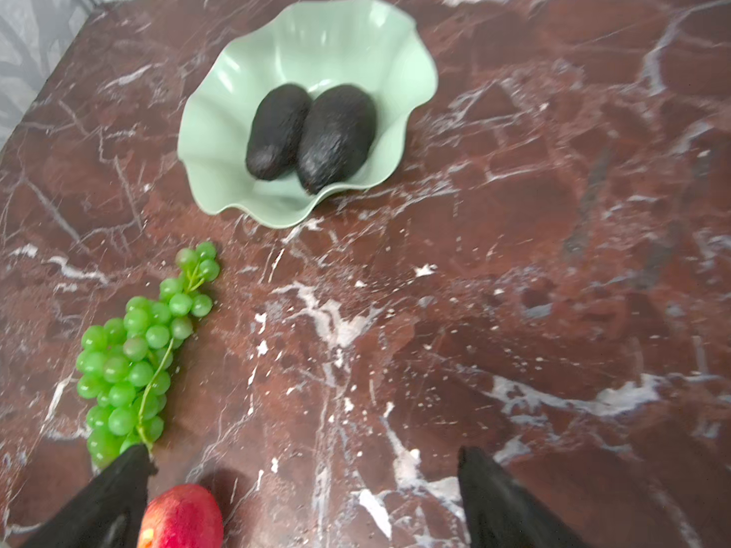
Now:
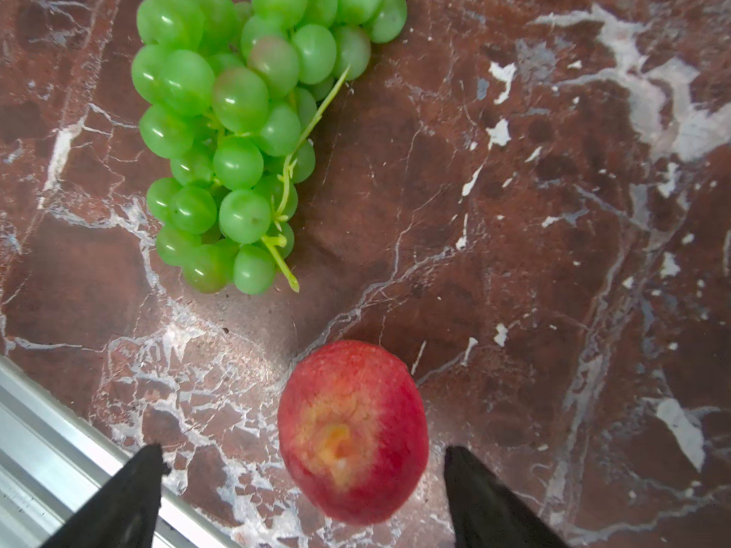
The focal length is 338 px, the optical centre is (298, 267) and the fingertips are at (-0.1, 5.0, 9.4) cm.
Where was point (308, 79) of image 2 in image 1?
[155, 347]
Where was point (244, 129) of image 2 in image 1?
[117, 380]
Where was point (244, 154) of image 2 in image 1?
[122, 389]
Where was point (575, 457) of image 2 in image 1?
[323, 545]
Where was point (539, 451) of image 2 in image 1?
[304, 545]
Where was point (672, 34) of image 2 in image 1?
[327, 288]
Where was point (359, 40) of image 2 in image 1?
[182, 322]
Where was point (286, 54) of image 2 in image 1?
[139, 343]
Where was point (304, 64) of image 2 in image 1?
[149, 344]
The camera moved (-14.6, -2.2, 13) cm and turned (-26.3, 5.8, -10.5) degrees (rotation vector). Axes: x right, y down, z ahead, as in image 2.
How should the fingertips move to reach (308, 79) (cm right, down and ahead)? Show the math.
In image 1: (155, 347)
Lens distortion: small
With the camera's turn undone = (155, 347) rotated by (26.3, -5.8, 10.5) degrees = (111, 157)
Disparity in x = 111 - 308 = -197 px
Pixels from centre = 111 - 298 = -187 px
Depth = (focal length × move right - pixels from centre × move ahead) / disparity = (338 × (-14.6) - (-187) × 13) / (-197) = (-4934.8 - (-2431)) / (-197) = -2503.8 / (-197) = 12.7 cm
Right of the camera ≈ 0.4 cm
Down from the camera ≈ -6.7 cm
From the fingertips = (right, down, depth) - fingertips = (0.4, -6.7, 12.7) - (-0.1, 5.0, 9.4) = (0.5, -11.7, 3.3) cm
Would the fingertips close on that exact spot? no
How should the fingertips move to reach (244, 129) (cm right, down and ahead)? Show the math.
In image 1: (117, 380)
Lens distortion: small
With the camera's turn undone = (117, 380) rotated by (26.3, -5.8, 10.5) degrees = (71, 184)
Disparity in x = 71 - 244 = -173 px
Pixels from centre = 71 - 298 = -227 px
Depth = (focal length × move right - pixels from centre × move ahead) / disparity = (338 × (-14.6) - (-227) × 13) / (-173) = (-4934.8 - (-2951)) / (-173) = -1983.8 / (-173) = 11.5 cm
Right of the camera ≈ -1.8 cm
Down from the camera ≈ -4.4 cm
From the fingertips = (right, down, depth) - fingertips = (-1.8, -4.4, 11.5) - (-0.1, 5.0, 9.4) = (-1.7, -9.4, 2.1) cm
Would the fingertips close on that exact spot? no
